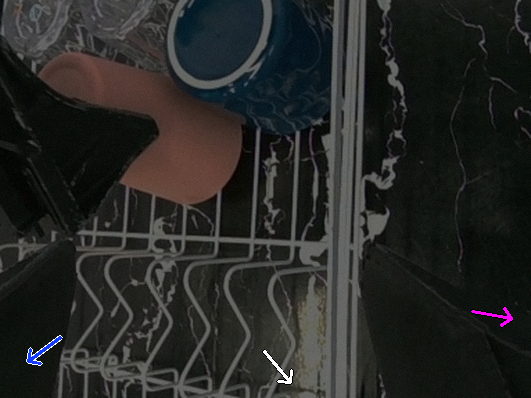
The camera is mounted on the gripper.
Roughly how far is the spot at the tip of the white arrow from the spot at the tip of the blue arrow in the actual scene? 296 mm
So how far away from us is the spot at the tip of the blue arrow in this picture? 111 mm
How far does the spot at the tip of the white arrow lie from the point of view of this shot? 384 mm
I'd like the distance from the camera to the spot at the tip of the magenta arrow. 95 mm
